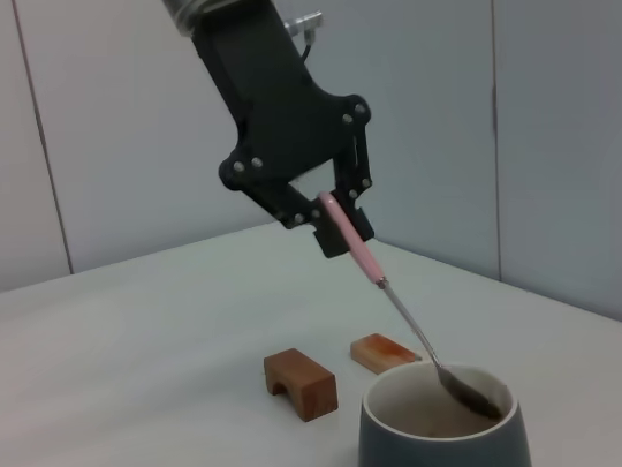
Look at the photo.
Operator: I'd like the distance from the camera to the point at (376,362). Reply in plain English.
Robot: Its depth is about 56 cm.
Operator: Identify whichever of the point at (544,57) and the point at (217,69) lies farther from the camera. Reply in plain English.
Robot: That's the point at (544,57).
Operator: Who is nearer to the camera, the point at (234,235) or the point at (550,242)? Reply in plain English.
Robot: Looks like the point at (550,242).
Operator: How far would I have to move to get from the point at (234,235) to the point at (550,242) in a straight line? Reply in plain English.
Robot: That's roughly 47 cm.
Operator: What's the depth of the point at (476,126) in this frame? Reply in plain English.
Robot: Maybe 70 cm.
